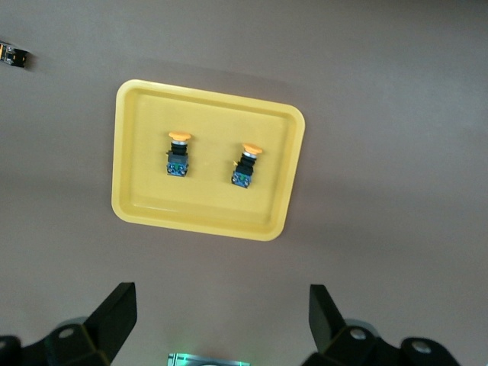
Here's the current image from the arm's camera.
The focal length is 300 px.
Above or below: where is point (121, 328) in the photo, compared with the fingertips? below
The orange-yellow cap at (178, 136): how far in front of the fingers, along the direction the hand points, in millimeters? 385
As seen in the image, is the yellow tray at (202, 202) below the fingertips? no
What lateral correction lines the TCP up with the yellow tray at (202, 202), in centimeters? left: 7.2
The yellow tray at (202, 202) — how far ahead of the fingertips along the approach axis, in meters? 0.428
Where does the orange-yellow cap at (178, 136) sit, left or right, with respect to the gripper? left
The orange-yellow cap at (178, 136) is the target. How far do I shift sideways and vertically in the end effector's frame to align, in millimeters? left: 107, then up: 102
